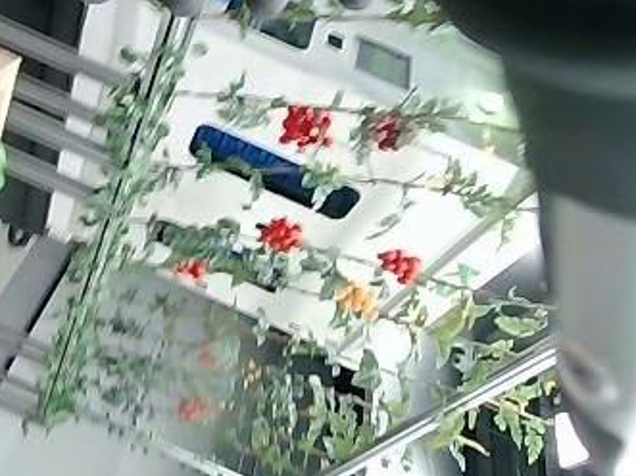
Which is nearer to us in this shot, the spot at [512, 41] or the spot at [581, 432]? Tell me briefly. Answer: I'd say the spot at [512, 41].
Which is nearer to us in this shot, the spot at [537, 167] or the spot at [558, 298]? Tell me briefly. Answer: I'd say the spot at [537, 167].
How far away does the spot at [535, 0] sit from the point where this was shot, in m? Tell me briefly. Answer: It's 0.070 m away.
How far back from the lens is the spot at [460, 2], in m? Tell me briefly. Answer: About 0.079 m from the camera.
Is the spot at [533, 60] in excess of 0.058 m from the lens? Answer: yes
